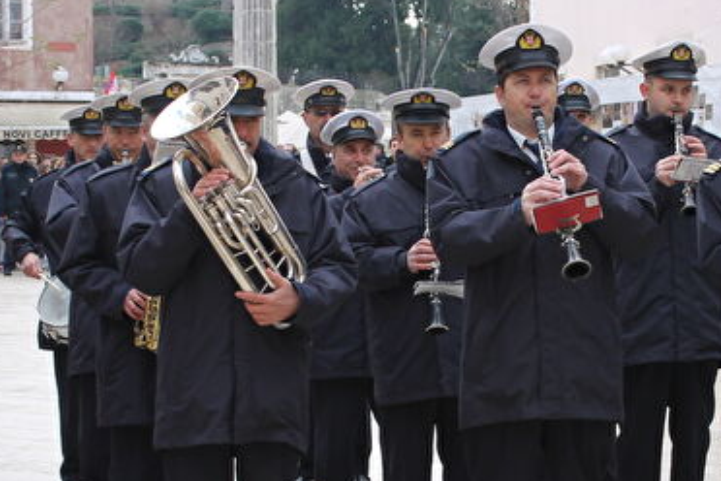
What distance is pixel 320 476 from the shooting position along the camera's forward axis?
9.35 m

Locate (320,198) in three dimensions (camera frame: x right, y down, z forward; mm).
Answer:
(-134, -141, 6579)

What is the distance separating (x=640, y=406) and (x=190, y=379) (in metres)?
2.63

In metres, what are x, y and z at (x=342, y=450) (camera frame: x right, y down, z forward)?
(-0.09, 1.01, 9.27)

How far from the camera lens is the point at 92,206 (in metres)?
7.58

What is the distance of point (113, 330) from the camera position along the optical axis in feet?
24.8

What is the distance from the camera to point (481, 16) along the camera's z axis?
2508 inches

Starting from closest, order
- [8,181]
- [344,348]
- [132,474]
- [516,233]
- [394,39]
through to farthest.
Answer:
[516,233]
[132,474]
[344,348]
[8,181]
[394,39]

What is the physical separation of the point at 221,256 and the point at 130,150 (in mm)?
2582

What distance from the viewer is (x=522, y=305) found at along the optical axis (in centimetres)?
623

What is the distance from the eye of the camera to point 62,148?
42777mm

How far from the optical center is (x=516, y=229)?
6.01 meters

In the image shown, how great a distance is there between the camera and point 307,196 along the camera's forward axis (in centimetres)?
653

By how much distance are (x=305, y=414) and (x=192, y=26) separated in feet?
206

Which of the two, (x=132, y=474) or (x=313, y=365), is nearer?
(x=132, y=474)

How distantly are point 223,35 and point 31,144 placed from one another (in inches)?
1097

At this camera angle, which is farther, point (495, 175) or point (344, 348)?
point (344, 348)

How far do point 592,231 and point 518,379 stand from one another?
53 centimetres

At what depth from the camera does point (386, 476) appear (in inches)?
320

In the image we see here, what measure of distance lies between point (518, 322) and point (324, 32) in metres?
55.7

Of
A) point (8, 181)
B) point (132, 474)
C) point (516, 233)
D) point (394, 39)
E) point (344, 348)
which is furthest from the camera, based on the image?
point (394, 39)

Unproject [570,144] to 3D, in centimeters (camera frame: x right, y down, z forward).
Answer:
(70, -32, 639)

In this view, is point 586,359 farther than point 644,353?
No
